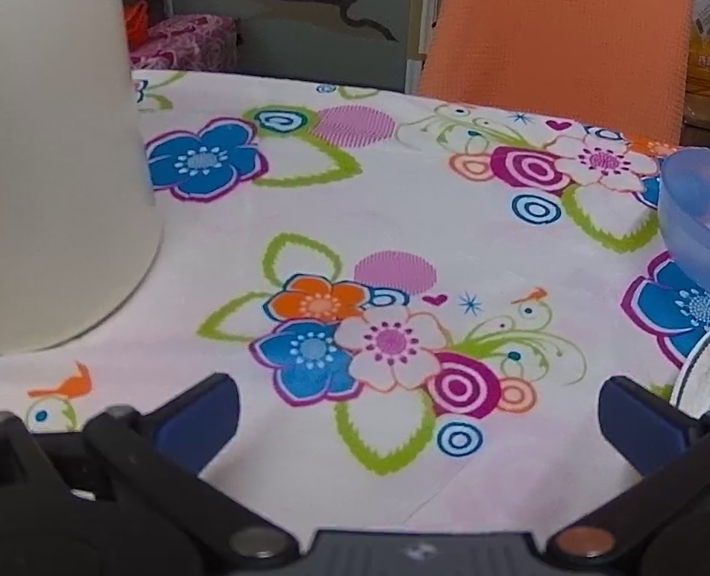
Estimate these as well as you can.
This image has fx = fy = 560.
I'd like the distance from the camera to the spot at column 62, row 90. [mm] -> 166 millimeters
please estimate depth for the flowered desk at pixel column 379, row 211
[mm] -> 279 millimeters
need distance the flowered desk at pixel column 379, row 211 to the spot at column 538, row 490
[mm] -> 161 millimeters
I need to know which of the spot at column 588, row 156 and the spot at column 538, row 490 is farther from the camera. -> the spot at column 588, row 156
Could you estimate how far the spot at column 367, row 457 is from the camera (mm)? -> 180 millimeters
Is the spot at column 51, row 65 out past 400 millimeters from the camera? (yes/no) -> no
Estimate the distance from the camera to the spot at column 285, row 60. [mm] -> 1409 millimeters
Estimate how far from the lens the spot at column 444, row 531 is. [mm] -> 159 millimeters
